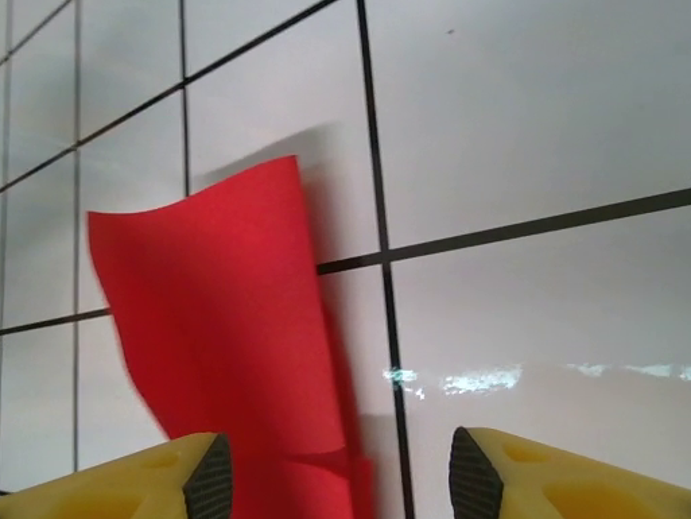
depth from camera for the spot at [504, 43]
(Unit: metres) Roughly 0.157 metres.
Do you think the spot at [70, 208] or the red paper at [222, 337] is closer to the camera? That would be the red paper at [222, 337].
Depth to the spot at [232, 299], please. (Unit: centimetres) The camera is 20.1 centimetres from the spot at [232, 299].
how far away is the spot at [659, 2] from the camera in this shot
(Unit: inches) The spot at [659, 2] sits about 5.3 inches away.
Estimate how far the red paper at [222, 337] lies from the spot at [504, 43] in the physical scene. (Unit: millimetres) About 140 millimetres, straight-line.
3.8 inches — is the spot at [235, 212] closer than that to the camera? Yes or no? No
